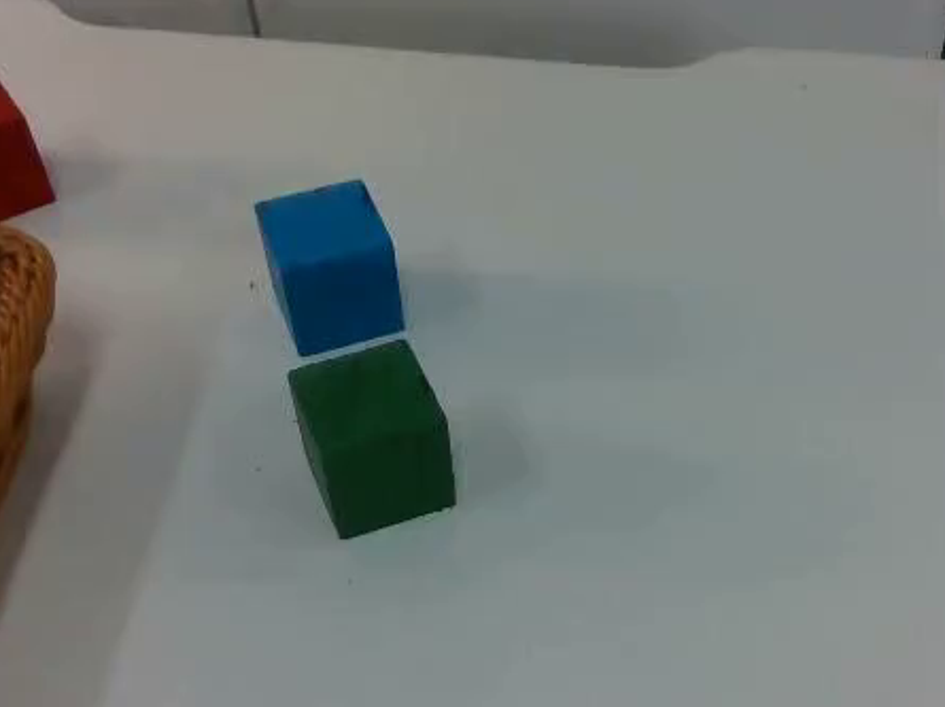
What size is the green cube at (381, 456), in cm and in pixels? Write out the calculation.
Physical size ≈ 6.7 cm
Edge pixels: (350, 354), (402, 521)
Size in pixels = √((402 - 350)² + (521 - 354)²) = 175 px
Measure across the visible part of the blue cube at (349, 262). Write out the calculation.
Physical size ≈ 5.2 cm
Edge pixels: (272, 281), (394, 252)
Size in pixels = √((394 - 272)² + (281 - 252)²) = 125 px
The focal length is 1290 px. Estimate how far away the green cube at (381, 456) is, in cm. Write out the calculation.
Depth = focal length · physical size / size in pixels = 1290 · 6.7 / 175 = 49.4 cm
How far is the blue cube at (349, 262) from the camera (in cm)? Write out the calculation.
Depth = focal length · physical size / size in pixels = 1290 · 5.2 / 125 = 53.7 cm
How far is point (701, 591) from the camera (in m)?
0.487
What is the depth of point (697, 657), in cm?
46.8
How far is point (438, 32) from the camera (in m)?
0.764
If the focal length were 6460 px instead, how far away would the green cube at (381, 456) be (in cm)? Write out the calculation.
Depth = focal length · physical size / size in pixels = 6460 · 6.7 / 175 = 247.3 cm
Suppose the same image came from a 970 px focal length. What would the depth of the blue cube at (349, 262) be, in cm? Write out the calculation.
Depth = focal length · physical size / size in pixels = 970 · 5.2 / 125 = 40.4 cm
